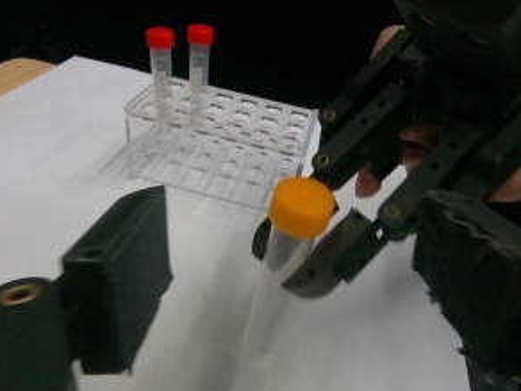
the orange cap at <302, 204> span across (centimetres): 2
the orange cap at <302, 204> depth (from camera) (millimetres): 127
